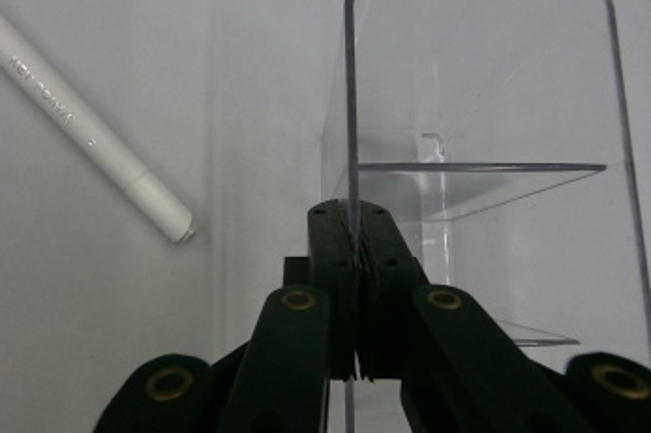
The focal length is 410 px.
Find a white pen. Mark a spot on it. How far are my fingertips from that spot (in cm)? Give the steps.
Where the fingertips would meet: at (341, 231), depth ≈ 11.2 cm
White pen: at (0, 42), depth ≈ 13.8 cm
Forward = object depth - fingertip depth = 13.8 - 11.2 = 2.6 cm
Right of the fingertips ≈ -11.4 cm
Down from the fingertips ≈ -6.3 cm
Straight-line distance = √(forward² + right² + down²) = √(2.6² + (-11.4)² + (-6.3)²) = 13.3 cm
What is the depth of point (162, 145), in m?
0.164
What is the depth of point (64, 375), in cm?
14.0
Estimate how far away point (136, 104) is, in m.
0.162
